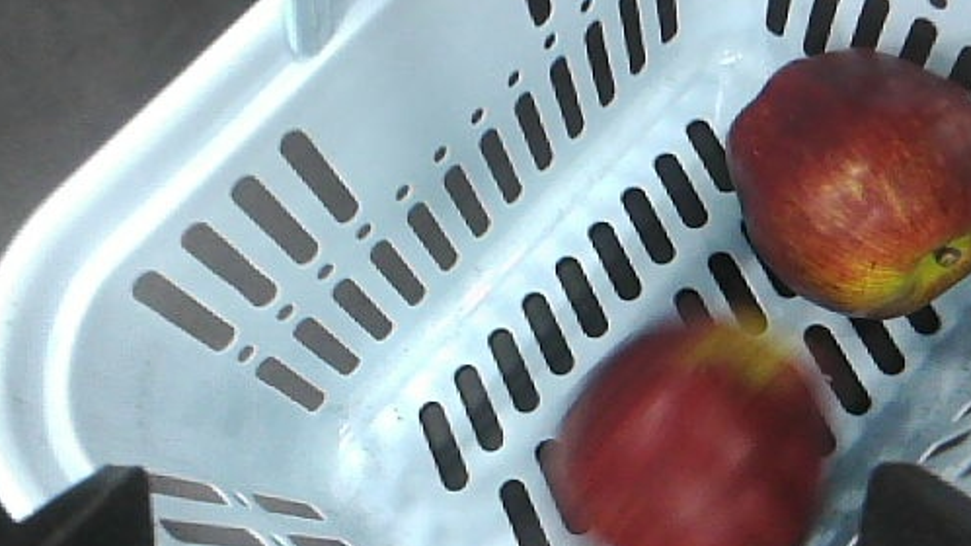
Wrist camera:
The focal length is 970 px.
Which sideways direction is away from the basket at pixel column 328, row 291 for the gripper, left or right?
right
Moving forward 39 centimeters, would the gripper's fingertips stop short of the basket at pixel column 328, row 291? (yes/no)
no
